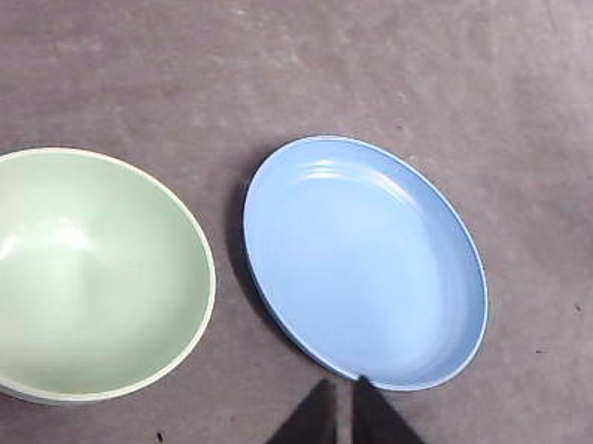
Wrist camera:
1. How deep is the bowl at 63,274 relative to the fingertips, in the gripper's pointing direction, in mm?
238 mm along the approach axis.
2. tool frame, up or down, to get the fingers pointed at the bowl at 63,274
Go down.
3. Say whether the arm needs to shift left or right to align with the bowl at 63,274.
Going by the photo, left.
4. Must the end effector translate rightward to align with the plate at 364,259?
yes
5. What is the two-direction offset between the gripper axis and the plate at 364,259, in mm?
Move 13 mm right and 118 mm down.
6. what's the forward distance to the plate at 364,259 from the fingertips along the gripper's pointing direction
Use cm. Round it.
That'd be 35 cm.
